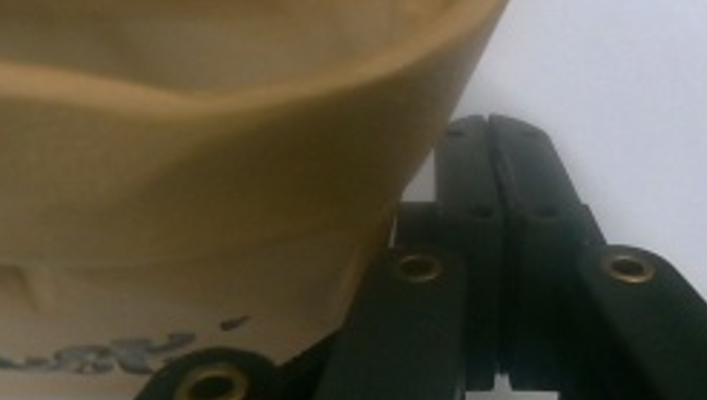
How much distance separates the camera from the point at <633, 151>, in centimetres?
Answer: 13.7 cm from the camera.
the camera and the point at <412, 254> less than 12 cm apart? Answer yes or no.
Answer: Yes.
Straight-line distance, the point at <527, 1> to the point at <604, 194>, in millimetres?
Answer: ~56 mm
